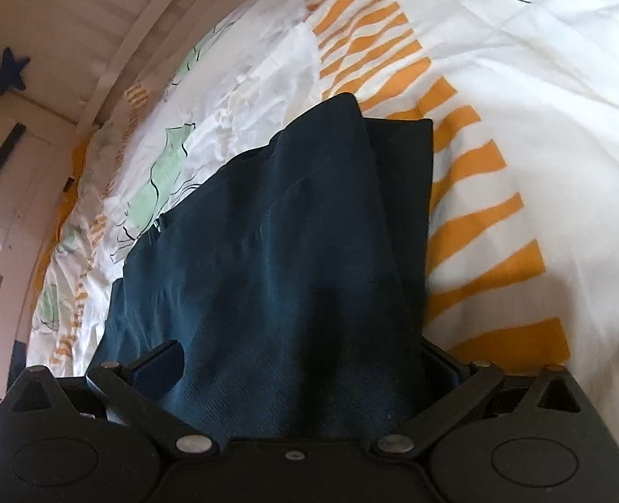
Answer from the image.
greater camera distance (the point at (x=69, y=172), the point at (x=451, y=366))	the point at (x=69, y=172)
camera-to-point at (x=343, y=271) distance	0.122 m
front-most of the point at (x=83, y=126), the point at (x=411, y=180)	the point at (x=411, y=180)
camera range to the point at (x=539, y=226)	0.105 m
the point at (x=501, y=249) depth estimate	0.115 m
